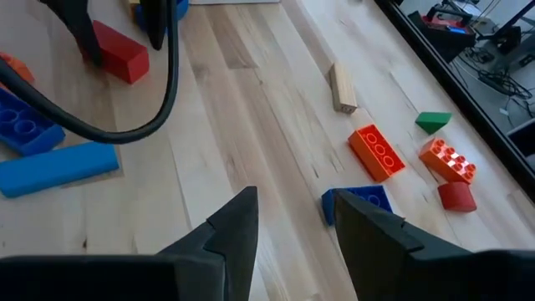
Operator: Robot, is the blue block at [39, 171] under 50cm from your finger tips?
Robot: yes
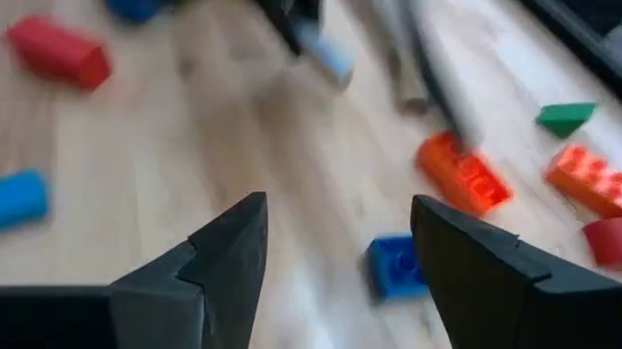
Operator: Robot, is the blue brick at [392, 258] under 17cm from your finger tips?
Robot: yes
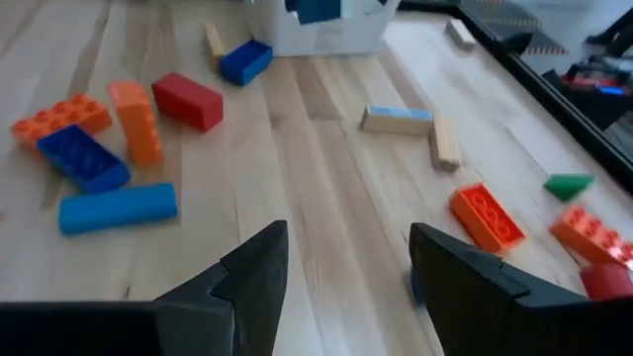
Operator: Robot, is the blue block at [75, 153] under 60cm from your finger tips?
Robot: yes
